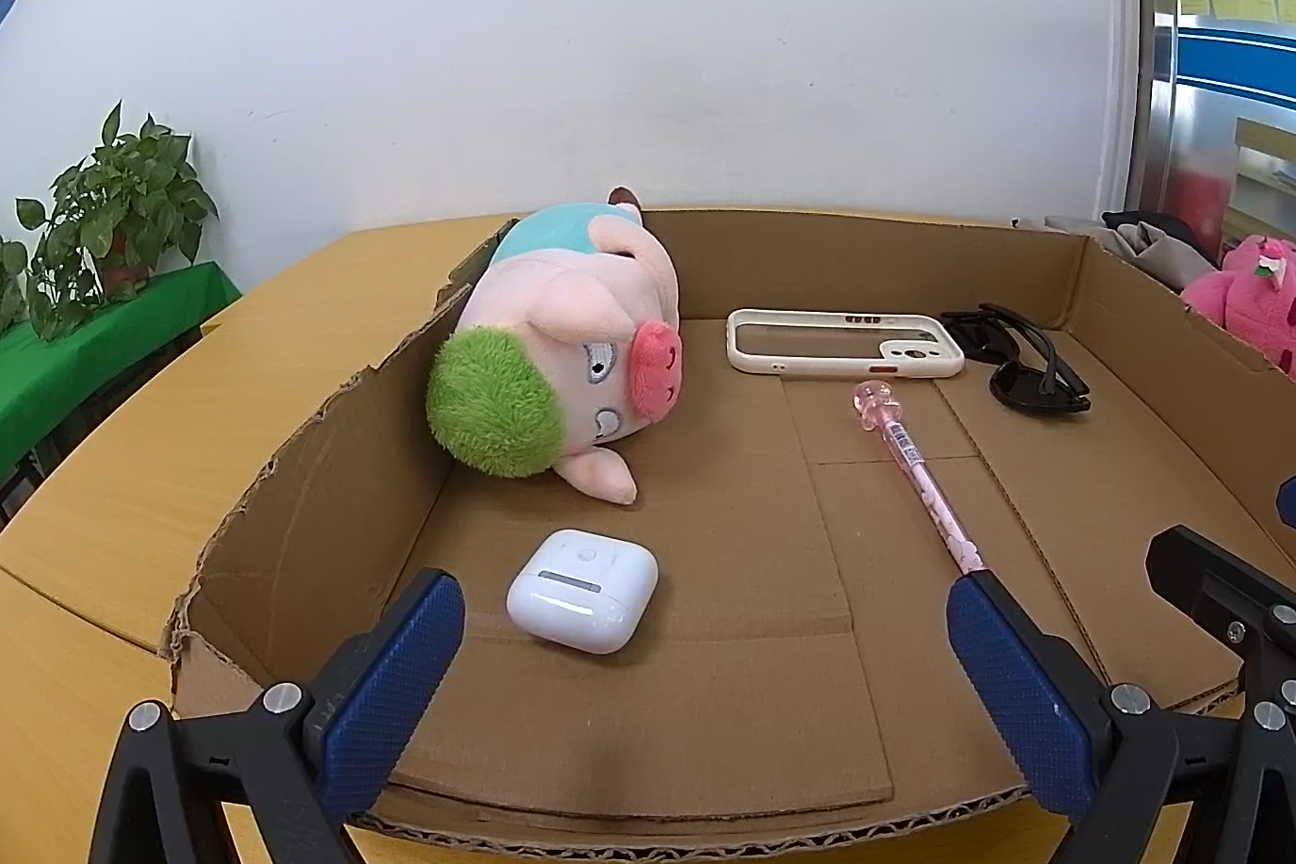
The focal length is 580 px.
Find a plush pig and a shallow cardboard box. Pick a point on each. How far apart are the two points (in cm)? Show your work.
Plush pig: pixel (565, 359), depth ≈ 21.4 cm
Shallow cardboard box: pixel (339, 434), depth ≈ 17.0 cm
Difference across the image ≈ 7.8 cm
Depth difference = 21.4 - 17.0 = 4.4 cm
Distance = sqrt(difference across the image^2 + depth difference^2) = sqrt(7.8^2 + 4.4^2) = 9.0 cm
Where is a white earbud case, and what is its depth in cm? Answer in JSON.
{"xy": [584, 590], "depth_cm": 16.7}
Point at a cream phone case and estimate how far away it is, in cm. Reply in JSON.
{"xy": [843, 345], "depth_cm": 36.9}
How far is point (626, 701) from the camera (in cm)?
15.9
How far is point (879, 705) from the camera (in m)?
0.16
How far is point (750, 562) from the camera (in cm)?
21.1
